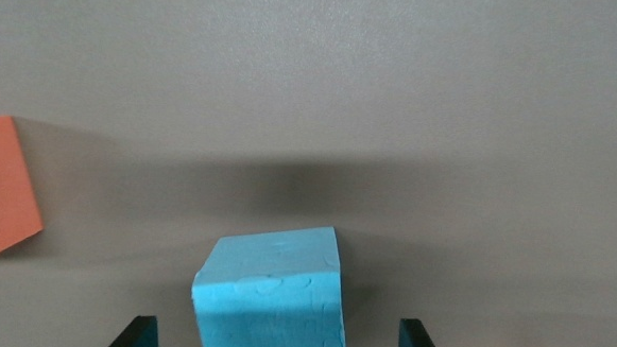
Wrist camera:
The Euclidean distance from the gripper fingertips to the resting blue block is 0.8 in.
